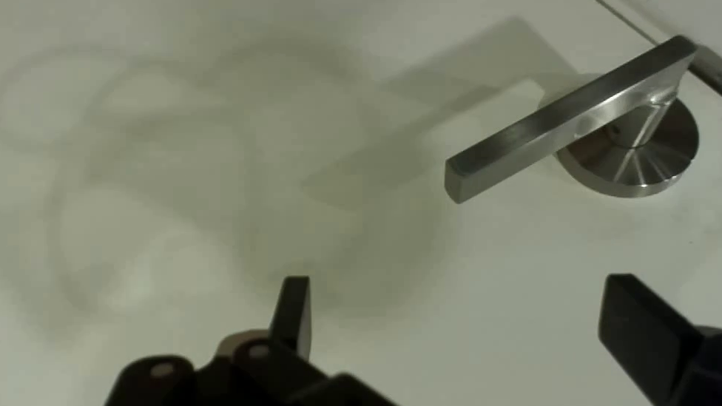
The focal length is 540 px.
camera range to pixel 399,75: 0.336 meters
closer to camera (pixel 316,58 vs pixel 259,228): pixel 259,228
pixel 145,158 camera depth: 0.318 meters
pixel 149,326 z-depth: 0.265 meters
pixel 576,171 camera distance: 0.285 meters
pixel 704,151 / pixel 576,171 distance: 0.068 meters
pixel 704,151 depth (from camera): 0.287 meters
